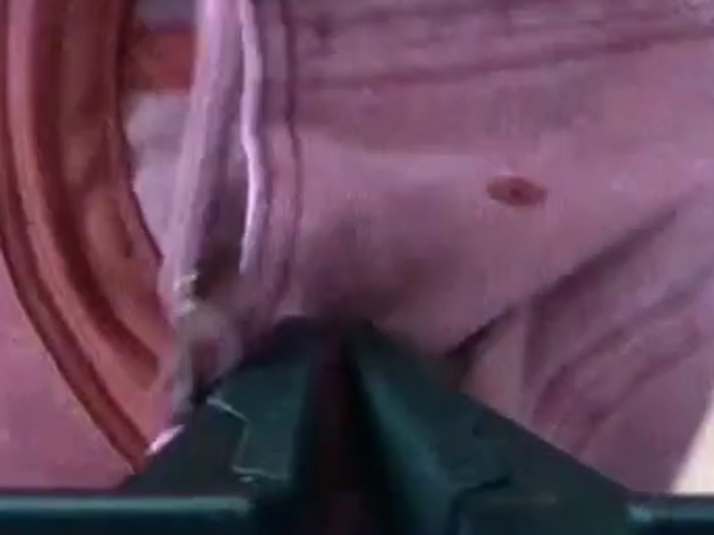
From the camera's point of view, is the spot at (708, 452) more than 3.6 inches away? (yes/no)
yes

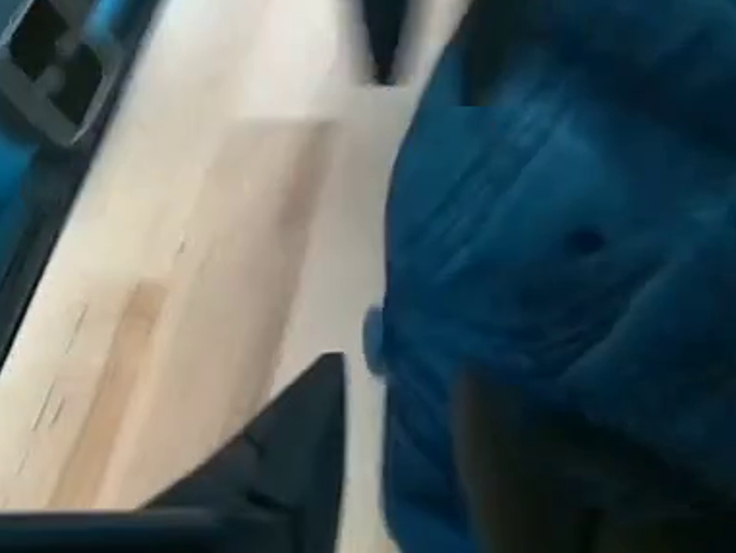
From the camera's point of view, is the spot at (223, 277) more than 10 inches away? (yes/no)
no

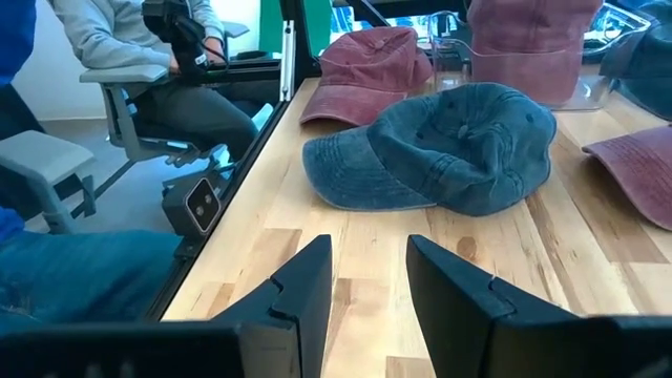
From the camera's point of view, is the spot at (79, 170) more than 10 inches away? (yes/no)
yes

